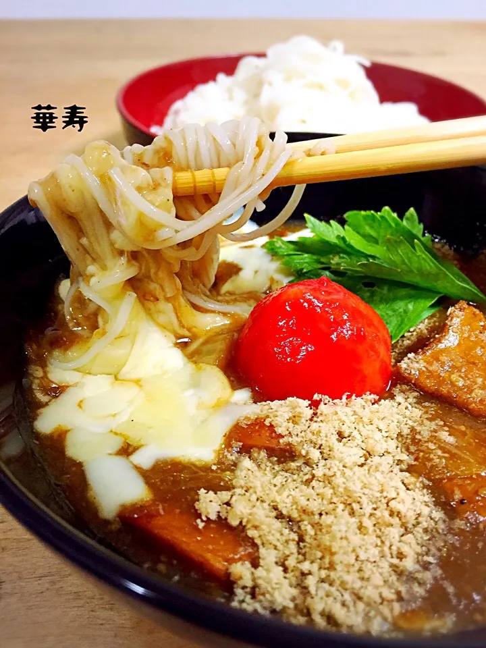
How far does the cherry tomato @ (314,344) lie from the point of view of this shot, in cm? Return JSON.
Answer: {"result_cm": 20.1}
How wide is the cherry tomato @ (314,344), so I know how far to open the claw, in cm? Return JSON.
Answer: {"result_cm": 3.5}
